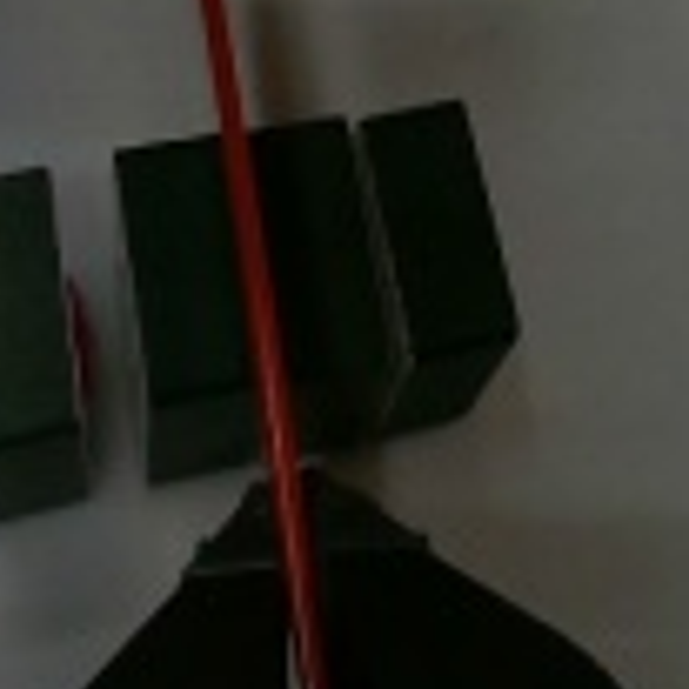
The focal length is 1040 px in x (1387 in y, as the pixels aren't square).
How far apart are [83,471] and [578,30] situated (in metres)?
0.123

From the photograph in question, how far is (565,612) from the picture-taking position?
185mm

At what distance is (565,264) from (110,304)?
8.7cm

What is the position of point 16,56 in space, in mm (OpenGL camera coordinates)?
(-63, 41, -195)

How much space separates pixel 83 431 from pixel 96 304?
0.039 meters

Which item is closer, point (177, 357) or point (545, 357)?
point (177, 357)

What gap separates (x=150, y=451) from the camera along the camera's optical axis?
161mm

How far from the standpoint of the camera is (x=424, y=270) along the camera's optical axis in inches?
6.13

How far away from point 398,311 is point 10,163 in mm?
81

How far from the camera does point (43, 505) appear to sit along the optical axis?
0.169m

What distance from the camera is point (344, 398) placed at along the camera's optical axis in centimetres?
16.0

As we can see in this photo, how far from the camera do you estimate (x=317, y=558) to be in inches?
4.58

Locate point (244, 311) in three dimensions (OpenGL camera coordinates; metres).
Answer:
(-0.015, 0.004, -0.152)

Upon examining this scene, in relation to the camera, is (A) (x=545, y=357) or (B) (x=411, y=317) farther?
(A) (x=545, y=357)

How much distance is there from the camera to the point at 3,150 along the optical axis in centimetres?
19.0

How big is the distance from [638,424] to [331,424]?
0.206 ft

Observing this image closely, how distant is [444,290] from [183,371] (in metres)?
0.040

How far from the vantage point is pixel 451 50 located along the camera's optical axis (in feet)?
0.692

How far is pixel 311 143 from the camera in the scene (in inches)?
6.35

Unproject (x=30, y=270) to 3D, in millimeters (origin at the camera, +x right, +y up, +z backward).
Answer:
(-47, 8, -153)
